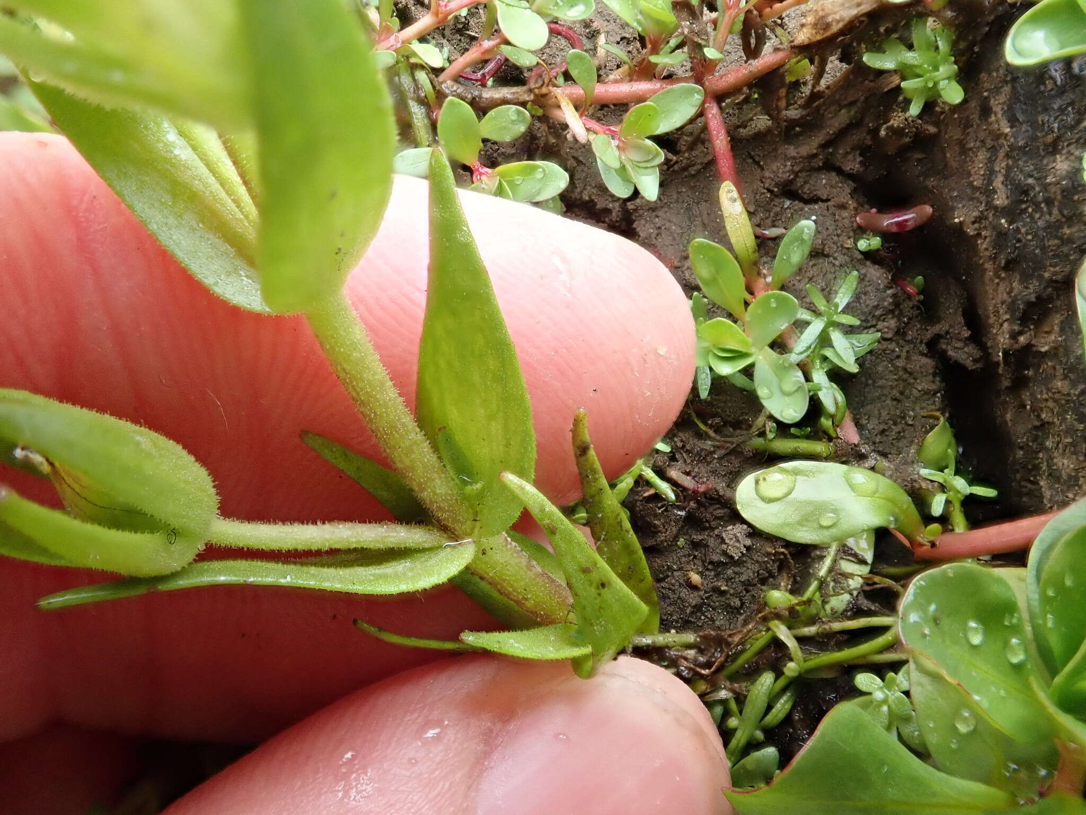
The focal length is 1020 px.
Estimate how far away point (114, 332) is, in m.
0.049
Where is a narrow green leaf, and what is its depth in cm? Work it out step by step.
Location: (296, 576)
Edge pixels: (38, 602), (471, 556)
Span in the image = √((471 − 38)² + (602 − 556)²) = 435 px
Physical span ≈ 1.7 cm
Distance from the camera = focal length × physical span ÷ span in the image = 1020 × 1.7 ÷ 435 = 4.0 cm
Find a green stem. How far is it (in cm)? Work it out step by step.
Location: (430, 467)
Edge pixels: (313, 311), (548, 624)
Span in the image = √((548 − 313)² + (624 − 311)²) = 391 px
Physical span ≈ 1.7 cm
Distance from the camera = focal length × physical span ÷ span in the image = 1020 × 1.7 ÷ 391 = 4.4 cm
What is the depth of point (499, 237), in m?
0.054
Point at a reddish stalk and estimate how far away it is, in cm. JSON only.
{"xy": [985, 540], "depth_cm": 5.7}
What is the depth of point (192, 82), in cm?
2.7
